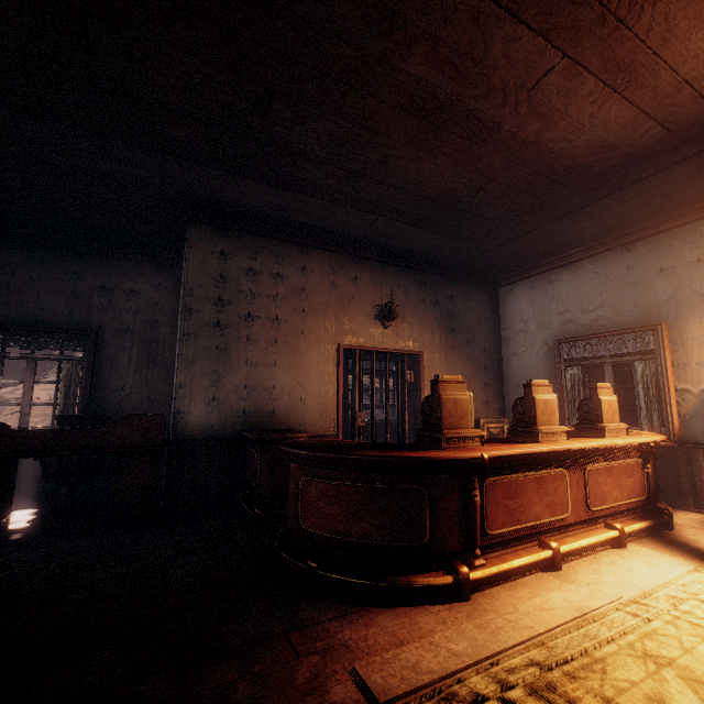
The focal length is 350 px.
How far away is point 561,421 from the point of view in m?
5.98

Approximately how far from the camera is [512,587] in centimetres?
261

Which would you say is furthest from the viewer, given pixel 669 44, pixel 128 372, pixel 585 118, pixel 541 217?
pixel 128 372

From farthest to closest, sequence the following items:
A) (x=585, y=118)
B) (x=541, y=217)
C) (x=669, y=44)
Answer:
(x=541, y=217), (x=585, y=118), (x=669, y=44)

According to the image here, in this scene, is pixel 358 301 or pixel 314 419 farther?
pixel 358 301

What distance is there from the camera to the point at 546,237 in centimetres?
555

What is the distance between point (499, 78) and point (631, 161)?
2070mm

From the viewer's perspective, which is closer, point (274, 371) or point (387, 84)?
point (387, 84)

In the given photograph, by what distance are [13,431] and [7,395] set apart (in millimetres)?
21257

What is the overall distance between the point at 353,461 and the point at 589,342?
498 cm

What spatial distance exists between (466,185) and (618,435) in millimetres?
3383

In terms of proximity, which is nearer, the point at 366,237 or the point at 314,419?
the point at 314,419

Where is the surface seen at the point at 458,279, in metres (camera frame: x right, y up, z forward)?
(2.09, 1.42, 6.93)

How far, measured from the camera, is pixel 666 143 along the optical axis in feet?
11.6

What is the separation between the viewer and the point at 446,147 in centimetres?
362

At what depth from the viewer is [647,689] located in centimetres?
164

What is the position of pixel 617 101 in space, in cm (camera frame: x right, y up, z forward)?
(231, 217, 305)

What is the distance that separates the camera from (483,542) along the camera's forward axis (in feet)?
8.83

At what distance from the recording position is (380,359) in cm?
815

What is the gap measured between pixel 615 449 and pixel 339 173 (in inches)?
168

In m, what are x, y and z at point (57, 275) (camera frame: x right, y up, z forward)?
(-4.68, 1.22, 5.60)

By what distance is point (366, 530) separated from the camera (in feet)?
8.45

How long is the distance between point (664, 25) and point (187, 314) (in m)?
5.13
